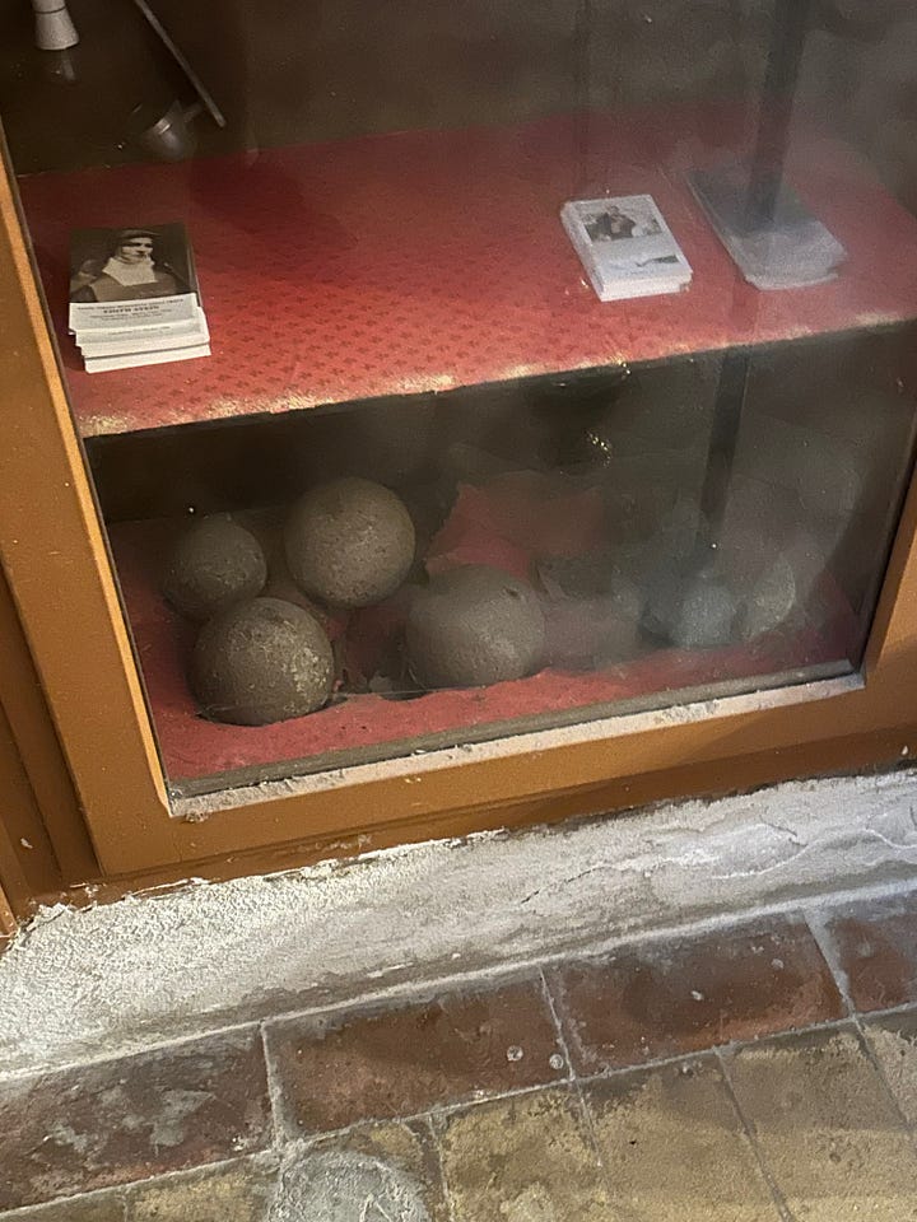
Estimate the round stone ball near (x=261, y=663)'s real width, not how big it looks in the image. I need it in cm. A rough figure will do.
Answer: 10 centimeters
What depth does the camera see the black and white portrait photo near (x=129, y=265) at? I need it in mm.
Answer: 1223 millimeters
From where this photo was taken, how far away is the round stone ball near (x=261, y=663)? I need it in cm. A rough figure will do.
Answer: 134 centimeters
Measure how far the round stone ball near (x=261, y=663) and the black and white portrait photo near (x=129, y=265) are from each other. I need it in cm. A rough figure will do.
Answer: 29 centimeters
